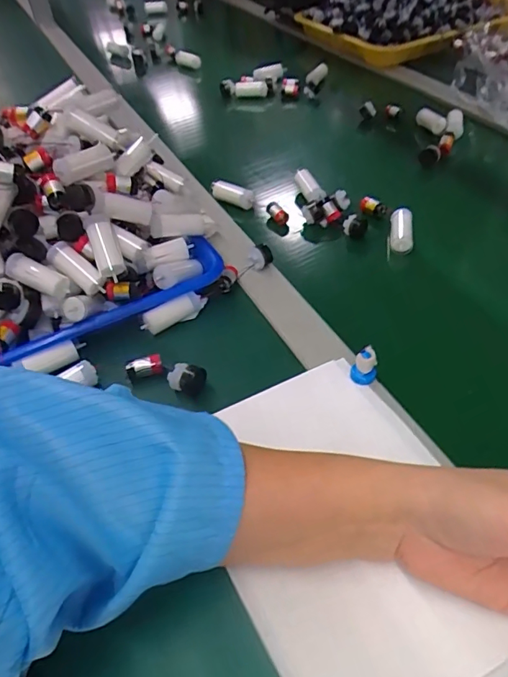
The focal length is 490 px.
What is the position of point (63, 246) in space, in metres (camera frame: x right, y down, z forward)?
(-0.155, -0.075, 0.400)

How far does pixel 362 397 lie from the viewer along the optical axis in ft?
1.234

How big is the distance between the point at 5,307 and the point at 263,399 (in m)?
0.212

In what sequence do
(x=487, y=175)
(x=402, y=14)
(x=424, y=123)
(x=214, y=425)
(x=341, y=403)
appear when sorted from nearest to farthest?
(x=214, y=425), (x=341, y=403), (x=424, y=123), (x=487, y=175), (x=402, y=14)

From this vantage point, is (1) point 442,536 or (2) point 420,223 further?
(2) point 420,223

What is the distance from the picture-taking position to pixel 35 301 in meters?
0.396

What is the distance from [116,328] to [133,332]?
0.046 feet

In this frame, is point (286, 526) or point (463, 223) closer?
point (286, 526)

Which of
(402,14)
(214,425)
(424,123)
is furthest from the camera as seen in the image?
(402,14)

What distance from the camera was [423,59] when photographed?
86.1 cm

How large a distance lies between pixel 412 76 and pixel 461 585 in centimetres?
90.2

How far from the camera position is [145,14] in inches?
43.33

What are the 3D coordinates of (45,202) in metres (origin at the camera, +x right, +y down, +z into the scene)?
(-0.168, -0.110, 0.399)

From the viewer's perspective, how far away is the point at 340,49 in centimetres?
86.4

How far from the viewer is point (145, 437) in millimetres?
251

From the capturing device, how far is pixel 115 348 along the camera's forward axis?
41.2 cm

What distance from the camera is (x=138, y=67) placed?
0.887 metres

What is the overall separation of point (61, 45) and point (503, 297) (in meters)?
0.903

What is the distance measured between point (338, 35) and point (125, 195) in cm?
65.6

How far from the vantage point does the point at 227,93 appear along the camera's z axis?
800mm

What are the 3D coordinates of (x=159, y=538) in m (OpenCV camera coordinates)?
(-0.046, 0.097, 0.239)

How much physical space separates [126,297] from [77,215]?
76 mm
